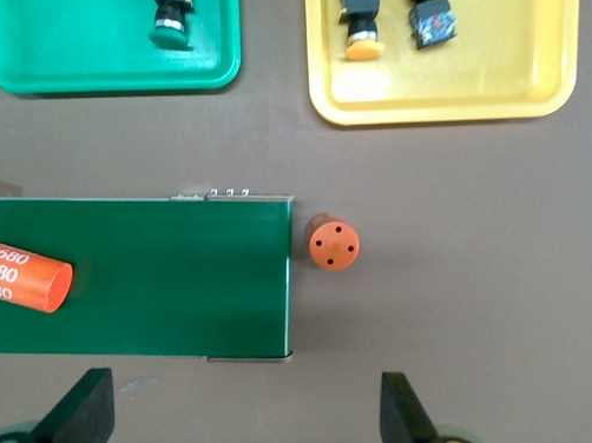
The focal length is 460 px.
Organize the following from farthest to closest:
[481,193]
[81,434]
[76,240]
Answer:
[481,193]
[76,240]
[81,434]

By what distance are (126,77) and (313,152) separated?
0.207m

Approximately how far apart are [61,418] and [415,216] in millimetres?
428

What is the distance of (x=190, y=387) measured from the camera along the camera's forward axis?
513mm

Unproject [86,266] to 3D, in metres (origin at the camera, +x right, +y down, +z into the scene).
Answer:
(-0.196, 0.042, 0.420)

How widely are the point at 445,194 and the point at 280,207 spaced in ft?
0.624

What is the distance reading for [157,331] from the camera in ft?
1.410

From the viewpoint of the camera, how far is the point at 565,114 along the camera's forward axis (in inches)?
19.23

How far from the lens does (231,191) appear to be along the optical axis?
444 millimetres

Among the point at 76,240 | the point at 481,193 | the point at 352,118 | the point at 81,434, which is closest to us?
the point at 81,434

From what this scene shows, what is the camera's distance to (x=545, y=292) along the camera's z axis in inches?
20.21

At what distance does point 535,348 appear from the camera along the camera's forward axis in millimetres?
522

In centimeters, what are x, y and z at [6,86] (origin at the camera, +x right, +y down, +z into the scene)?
(-28.8, -13.5, 44.0)

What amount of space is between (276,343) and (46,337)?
0.220 meters

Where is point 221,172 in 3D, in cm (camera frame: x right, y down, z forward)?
(-8.0, -5.2, 48.3)

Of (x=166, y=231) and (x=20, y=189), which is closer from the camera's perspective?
(x=166, y=231)

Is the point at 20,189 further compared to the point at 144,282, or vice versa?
the point at 20,189

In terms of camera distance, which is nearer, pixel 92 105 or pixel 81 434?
pixel 81 434

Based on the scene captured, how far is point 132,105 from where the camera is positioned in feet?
1.544

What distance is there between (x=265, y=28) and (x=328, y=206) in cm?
19.6

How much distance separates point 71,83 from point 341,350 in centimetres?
40.2

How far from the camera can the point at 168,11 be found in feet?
1.408

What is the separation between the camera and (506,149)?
19.31 inches
